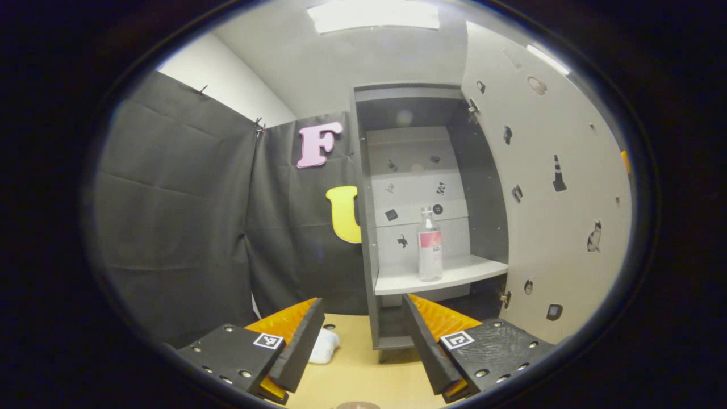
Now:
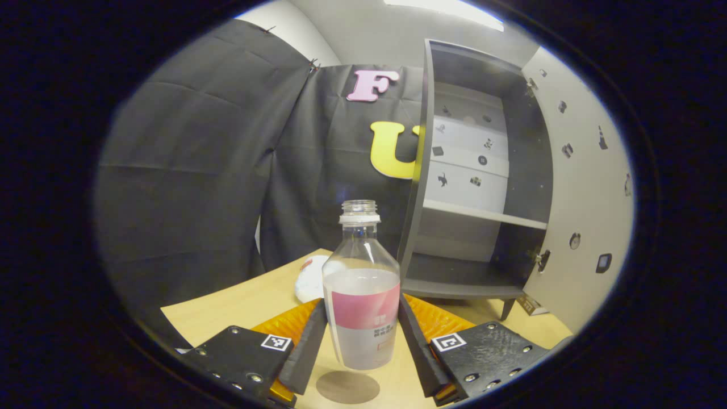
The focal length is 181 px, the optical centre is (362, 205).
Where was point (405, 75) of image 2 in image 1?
[348, 124]
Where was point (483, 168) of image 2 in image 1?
[439, 218]
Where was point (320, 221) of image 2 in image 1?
[306, 292]
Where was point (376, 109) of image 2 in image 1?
[327, 173]
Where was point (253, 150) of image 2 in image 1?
[225, 238]
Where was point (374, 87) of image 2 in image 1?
[320, 147]
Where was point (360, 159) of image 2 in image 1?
[325, 232]
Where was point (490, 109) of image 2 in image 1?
[436, 145]
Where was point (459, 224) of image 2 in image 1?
hidden
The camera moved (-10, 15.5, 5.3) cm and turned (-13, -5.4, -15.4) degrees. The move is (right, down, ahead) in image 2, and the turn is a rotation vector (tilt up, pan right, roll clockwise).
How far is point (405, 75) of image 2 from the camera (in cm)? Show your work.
In image 1: (348, 124)
Lens distortion: too large to triangulate
Depth ≈ 85.3 cm
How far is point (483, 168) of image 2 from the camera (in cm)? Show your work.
In image 1: (439, 218)
Lens distortion: too large to triangulate
Depth ≈ 55.2 cm
